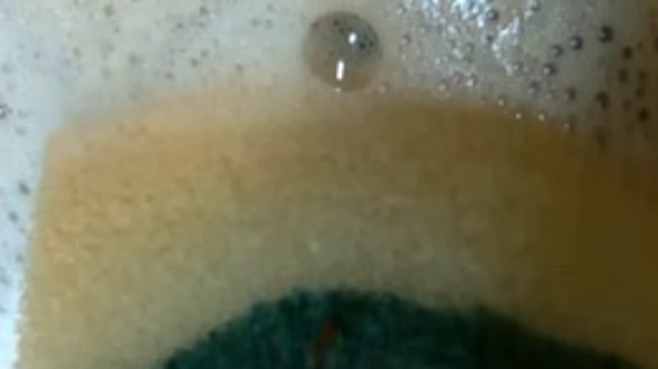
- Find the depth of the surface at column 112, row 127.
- 0.073 meters.
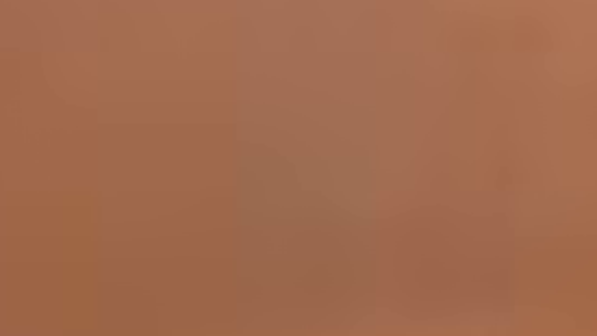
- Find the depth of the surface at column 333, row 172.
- 0.595 meters.
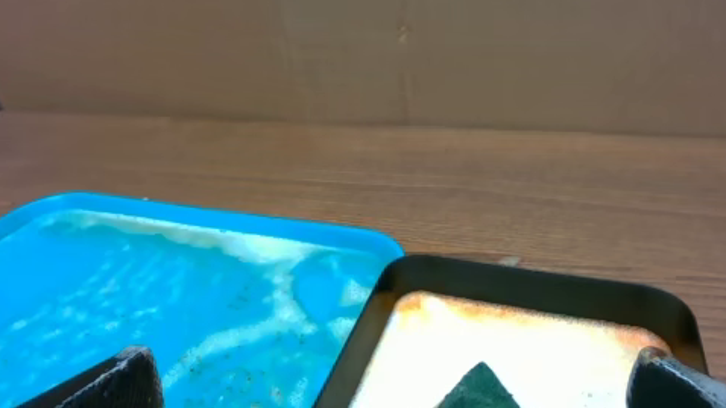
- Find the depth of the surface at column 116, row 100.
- 0.809 meters.
